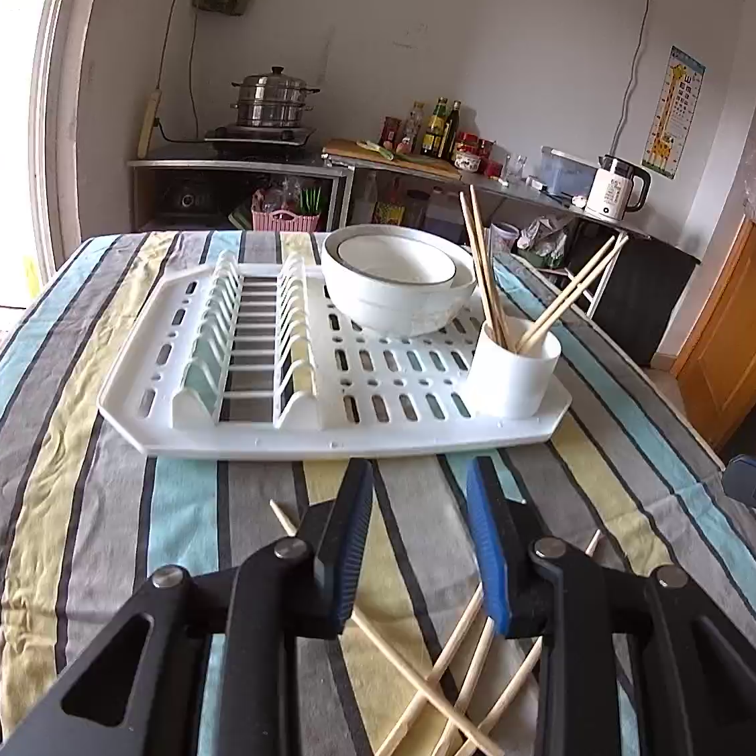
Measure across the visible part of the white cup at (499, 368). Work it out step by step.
Real span ≈ 6.5 cm
Edge pixels: (473, 360), (548, 385)
Span in the image = sqrt((548 - 473)^2 + (385 - 360)^2) = 79 px
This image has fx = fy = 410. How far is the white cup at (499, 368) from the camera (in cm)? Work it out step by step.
Depth = focal length * real span / span in the image = 410 * 6.5 / 79 = 33.7 cm
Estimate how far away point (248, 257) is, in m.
0.494
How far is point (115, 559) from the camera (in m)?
0.168
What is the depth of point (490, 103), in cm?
143.1
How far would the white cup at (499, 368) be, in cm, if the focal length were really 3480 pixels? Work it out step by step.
Depth = focal length * real span / span in the image = 3480 * 6.5 / 79 = 286.3 cm
